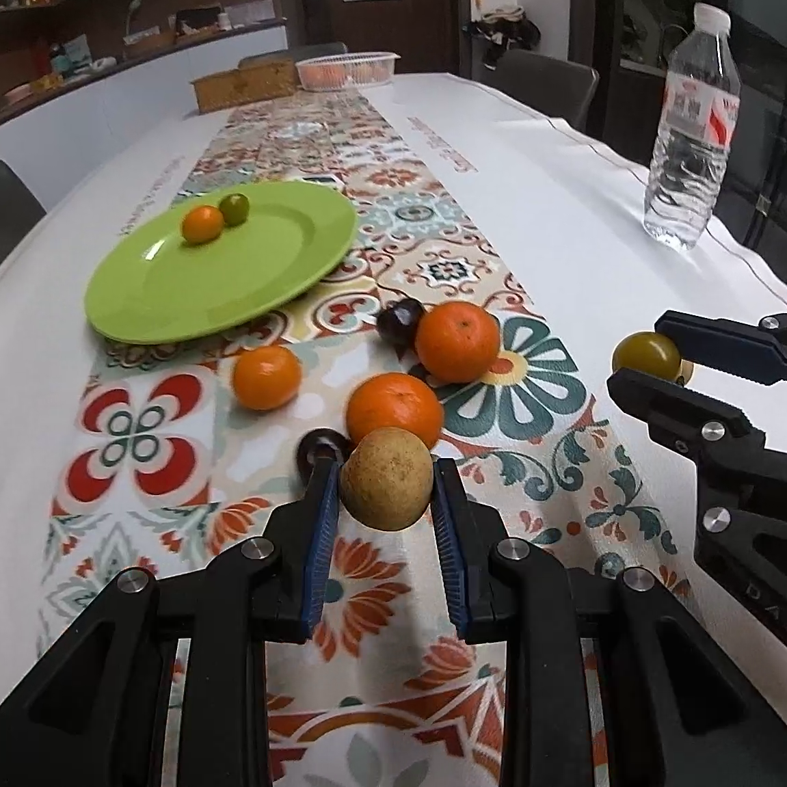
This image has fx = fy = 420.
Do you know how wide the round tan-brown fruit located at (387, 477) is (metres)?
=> Approx. 0.025 metres
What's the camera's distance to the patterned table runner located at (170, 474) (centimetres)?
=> Approx. 17.7 centimetres
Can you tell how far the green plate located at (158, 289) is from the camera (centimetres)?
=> Approx. 27.7 centimetres
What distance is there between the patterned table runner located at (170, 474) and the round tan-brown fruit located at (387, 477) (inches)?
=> Approx. 5.0 inches
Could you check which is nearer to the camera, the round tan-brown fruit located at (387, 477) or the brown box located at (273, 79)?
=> The round tan-brown fruit
